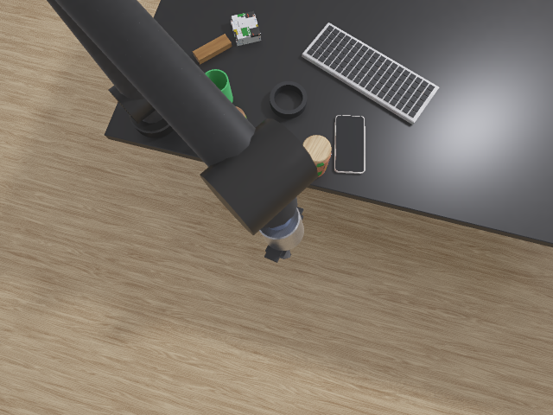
### what depth is the box located at (245, 28) at
I need it in millimeters. Tell me briefly.
Estimated at 953 mm.

### How much distance separates the camera from the block located at (212, 48)? I need it in millimeters. Tell me briefly.
The block located at (212, 48) sits about 948 mm away.

### which is deeper point (174, 300) or point (320, 158)
Tell me briefly.
Point (174, 300) lies farther out.

### Please verify whether the lens is less than 400 mm from the phone located at (349, 144).
No

### What distance is point (282, 49) from the camera at? I need it in millimeters. Tell me briefly.
Approximately 966 mm.

